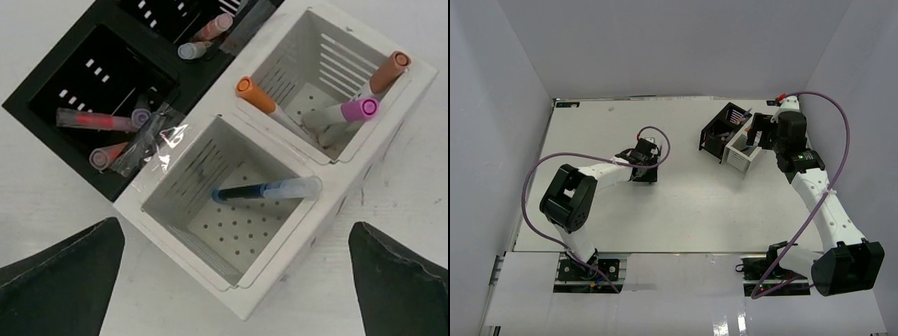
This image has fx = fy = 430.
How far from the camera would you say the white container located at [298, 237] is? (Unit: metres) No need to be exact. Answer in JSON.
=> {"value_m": 0.24}
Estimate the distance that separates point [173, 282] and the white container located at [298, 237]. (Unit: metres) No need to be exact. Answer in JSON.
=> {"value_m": 0.17}
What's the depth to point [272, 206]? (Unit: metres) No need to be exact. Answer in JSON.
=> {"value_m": 0.35}
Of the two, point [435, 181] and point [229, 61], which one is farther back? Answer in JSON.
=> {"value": "point [435, 181]"}
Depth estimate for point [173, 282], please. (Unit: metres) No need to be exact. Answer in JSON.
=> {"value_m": 0.38}
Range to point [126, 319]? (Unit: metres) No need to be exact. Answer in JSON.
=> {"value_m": 0.38}
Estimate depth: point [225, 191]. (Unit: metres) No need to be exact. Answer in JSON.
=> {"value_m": 0.33}
